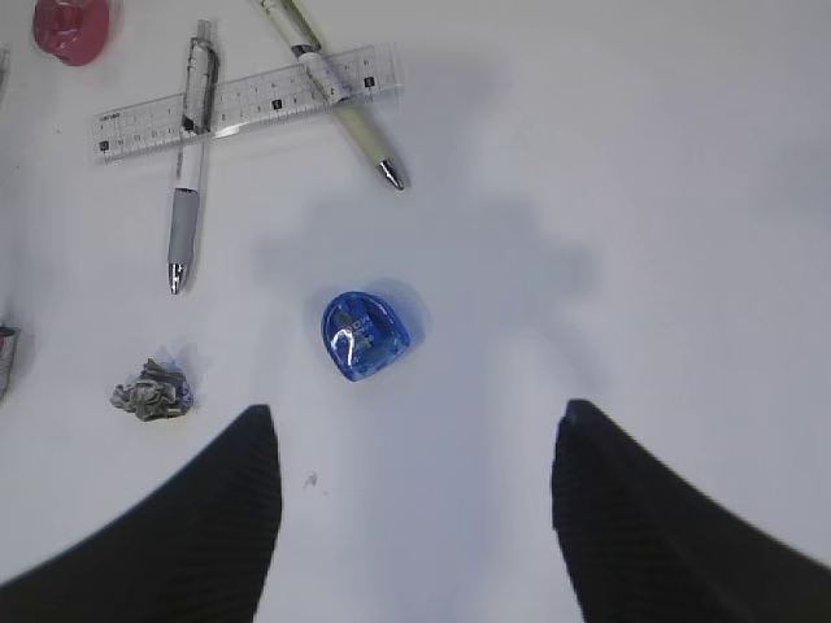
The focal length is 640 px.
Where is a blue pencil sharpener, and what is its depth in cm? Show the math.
Pixel: (365, 336)
Endpoints: (339, 295), (382, 366)
Size in pixels = √((382 - 339)² + (366 - 295)²) = 83 px
Physical size ≈ 4.0 cm
Distance from the camera = focal length × physical size / size in pixels = 640 × 4.0 / 83 = 30.8 cm
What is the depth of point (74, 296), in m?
0.35
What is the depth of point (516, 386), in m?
0.30
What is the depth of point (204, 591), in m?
0.08
